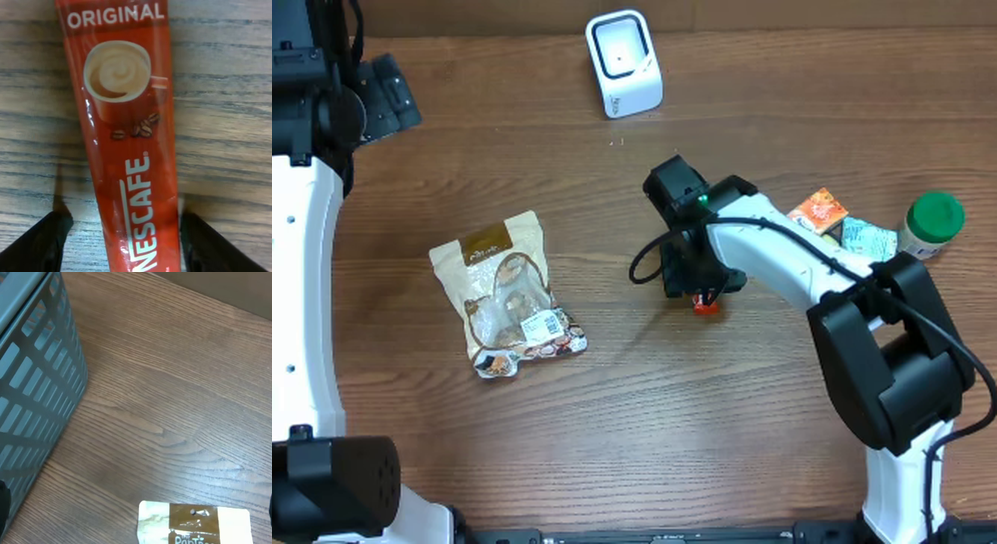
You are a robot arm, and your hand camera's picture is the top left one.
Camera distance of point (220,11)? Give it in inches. 2.8 in
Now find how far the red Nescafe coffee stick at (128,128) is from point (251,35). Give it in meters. 0.047 m
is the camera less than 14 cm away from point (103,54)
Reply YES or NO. YES
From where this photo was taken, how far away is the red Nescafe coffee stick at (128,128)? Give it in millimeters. 71 mm
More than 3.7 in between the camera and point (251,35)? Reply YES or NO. NO
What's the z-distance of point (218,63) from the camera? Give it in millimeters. 77 mm
